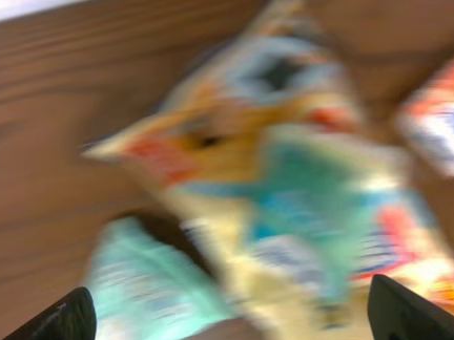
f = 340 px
Quick one: lateral offset from the jaws to the packet at (x=159, y=303)?
1. left: 3.5cm
2. right: 3.5cm
=> 1
